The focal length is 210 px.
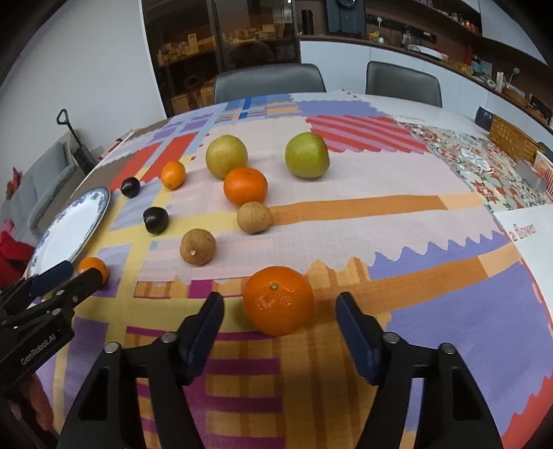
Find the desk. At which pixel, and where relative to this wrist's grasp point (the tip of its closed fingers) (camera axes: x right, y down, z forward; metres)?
(380, 221), offset (0.088, -0.051, 0.044)

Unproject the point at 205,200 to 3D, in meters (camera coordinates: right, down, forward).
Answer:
(-0.078, -0.039, 0.213)

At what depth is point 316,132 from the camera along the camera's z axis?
12.26 inches

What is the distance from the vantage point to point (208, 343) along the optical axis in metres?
0.085

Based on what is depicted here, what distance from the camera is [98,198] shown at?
24.4cm

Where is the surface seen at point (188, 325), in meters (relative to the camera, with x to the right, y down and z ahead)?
(-0.040, 0.038, 0.082)

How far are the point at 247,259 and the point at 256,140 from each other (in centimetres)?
22.1

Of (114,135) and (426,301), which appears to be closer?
(426,301)

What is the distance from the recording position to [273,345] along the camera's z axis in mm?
117

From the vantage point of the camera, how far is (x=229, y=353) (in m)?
0.114

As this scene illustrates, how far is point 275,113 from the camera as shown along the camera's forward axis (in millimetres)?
402

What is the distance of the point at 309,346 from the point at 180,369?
0.077 m

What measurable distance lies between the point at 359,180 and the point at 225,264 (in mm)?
163

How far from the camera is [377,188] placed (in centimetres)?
20.4

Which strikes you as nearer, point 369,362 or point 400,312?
point 369,362

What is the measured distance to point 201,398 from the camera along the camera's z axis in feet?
0.309

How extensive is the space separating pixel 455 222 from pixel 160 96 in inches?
57.19

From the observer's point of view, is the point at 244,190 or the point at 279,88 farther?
the point at 279,88
